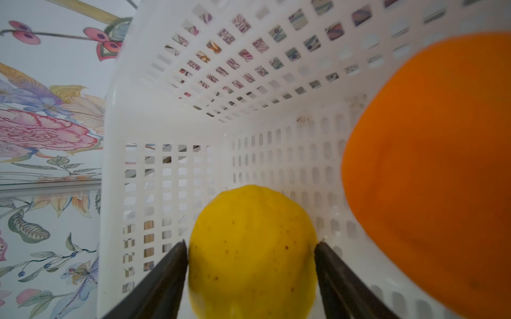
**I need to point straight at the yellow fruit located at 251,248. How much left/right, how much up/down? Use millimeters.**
0 mm to the right, 18 mm up

